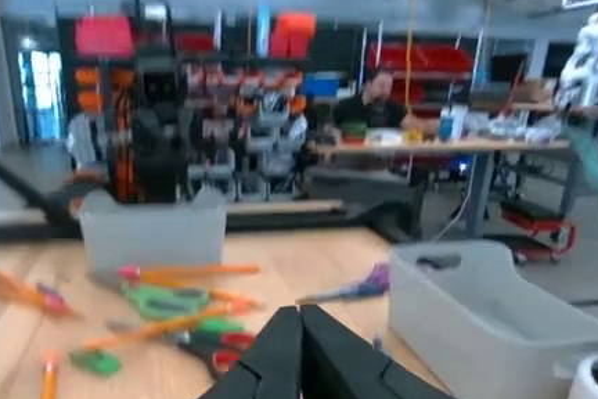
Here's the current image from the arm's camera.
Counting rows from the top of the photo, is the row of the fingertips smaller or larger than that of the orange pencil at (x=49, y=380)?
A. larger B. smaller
B.
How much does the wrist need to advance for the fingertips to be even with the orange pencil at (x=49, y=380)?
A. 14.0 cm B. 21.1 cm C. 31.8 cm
B.
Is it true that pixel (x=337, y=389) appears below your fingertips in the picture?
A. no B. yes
B.
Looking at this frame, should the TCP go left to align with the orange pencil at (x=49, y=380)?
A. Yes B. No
A.
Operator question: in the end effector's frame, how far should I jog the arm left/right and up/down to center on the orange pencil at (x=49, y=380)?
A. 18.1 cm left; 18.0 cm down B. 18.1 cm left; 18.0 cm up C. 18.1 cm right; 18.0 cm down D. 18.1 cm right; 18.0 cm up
A.
